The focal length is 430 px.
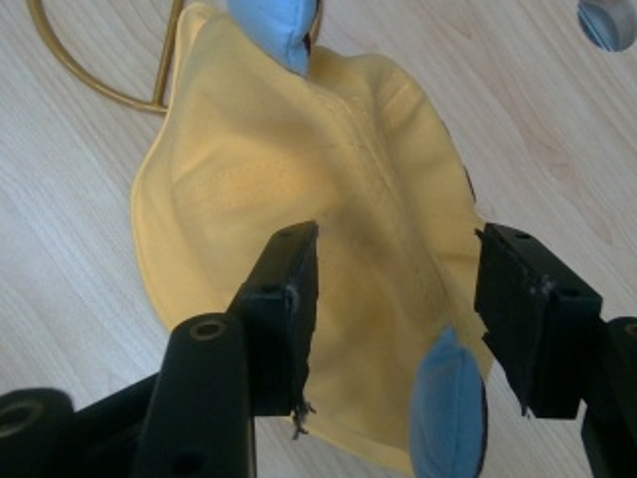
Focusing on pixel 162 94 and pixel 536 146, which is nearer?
pixel 162 94

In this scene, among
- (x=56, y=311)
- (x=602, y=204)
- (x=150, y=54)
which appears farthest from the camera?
(x=602, y=204)

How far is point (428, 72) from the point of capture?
269 millimetres

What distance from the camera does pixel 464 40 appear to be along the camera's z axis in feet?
0.90

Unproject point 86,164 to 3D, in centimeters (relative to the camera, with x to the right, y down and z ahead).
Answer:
(-12.1, -3.9, 23.8)

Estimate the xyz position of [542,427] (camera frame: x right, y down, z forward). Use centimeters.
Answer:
(13.4, 11.2, 24.6)

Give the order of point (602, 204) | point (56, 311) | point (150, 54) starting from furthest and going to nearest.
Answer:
1. point (602, 204)
2. point (150, 54)
3. point (56, 311)

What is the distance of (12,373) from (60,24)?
7.21 inches

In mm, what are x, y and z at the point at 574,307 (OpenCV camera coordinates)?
(42, 11, 68)

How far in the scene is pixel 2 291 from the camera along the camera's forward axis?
0.742ft

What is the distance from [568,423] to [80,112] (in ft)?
1.08

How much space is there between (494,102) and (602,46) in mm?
99

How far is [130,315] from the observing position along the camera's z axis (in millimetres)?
231

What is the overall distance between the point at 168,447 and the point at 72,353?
20.7 cm

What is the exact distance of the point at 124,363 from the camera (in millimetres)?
228

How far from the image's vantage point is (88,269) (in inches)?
9.12

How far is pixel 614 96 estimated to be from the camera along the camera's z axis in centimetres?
28.2

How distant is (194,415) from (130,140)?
0.721 feet

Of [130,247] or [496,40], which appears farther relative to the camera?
[496,40]

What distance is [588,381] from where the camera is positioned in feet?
0.23

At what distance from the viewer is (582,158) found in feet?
0.90

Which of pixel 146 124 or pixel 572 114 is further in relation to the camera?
pixel 572 114
